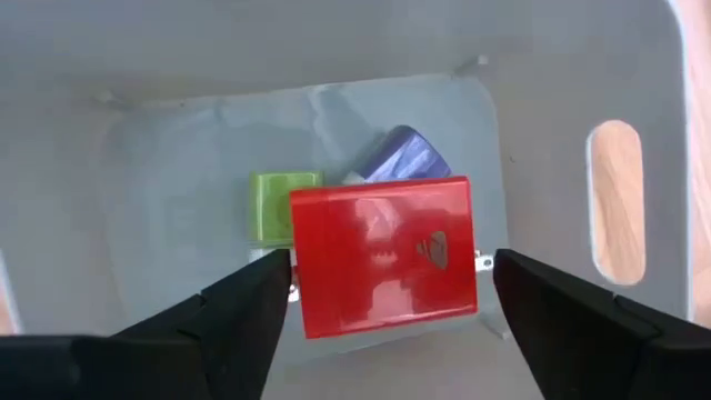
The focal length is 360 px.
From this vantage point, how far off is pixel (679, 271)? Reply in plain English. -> Pixel (679, 271) sits about 11.4 centimetres away.
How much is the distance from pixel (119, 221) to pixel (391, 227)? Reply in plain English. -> Roughly 11.8 centimetres.
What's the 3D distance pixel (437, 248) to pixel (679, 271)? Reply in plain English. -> That's roughly 8.0 centimetres.
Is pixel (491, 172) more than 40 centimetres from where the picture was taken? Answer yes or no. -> no
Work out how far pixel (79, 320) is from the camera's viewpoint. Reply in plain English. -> About 12.4 centimetres.
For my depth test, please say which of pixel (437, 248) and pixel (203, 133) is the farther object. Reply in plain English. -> I think pixel (203, 133).
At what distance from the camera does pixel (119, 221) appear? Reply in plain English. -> It's 14.9 centimetres away.
